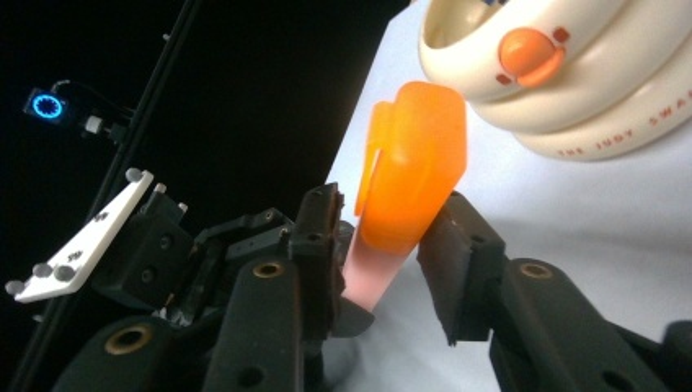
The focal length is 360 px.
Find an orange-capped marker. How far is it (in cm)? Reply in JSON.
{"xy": [413, 167], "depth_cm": 7.2}
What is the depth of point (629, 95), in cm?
13.8
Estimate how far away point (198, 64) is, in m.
0.949
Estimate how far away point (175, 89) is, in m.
0.935
